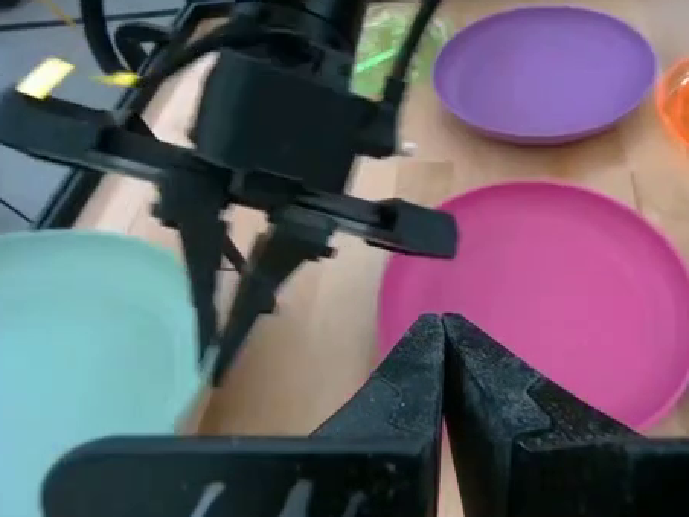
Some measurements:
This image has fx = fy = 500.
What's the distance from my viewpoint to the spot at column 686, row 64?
Approximately 0.416 m.
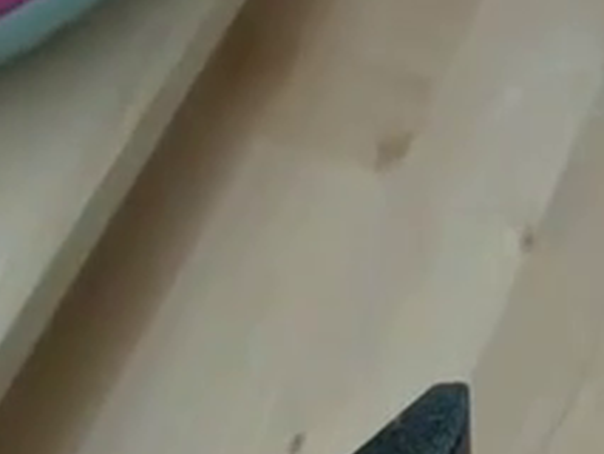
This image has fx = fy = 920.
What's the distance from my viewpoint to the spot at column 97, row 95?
Approximately 0.252 m.
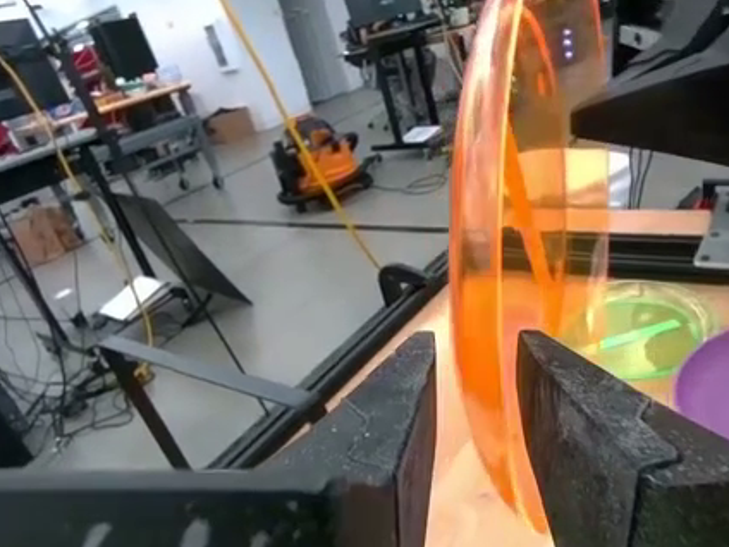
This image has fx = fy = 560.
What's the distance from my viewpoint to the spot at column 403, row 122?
Approximately 5.361 m.
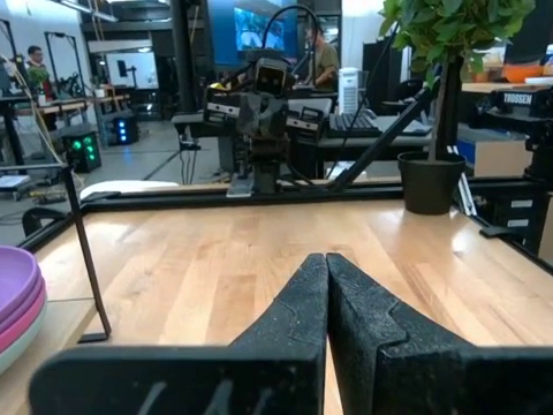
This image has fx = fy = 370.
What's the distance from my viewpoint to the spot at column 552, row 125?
Approximately 0.684 m.
